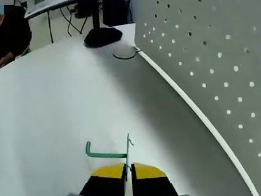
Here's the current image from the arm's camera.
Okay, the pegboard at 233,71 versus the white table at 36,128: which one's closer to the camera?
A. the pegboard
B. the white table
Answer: A. the pegboard
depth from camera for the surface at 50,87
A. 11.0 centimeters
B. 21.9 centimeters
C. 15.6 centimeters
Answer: B. 21.9 centimeters
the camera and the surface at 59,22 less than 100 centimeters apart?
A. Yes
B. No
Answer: B. No
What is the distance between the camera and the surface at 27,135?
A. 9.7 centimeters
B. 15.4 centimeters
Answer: B. 15.4 centimeters
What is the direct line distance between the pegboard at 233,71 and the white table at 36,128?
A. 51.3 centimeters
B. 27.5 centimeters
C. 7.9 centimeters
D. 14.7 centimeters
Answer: B. 27.5 centimeters
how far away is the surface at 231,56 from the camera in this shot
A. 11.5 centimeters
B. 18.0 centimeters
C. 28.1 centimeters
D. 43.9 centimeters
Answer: A. 11.5 centimeters
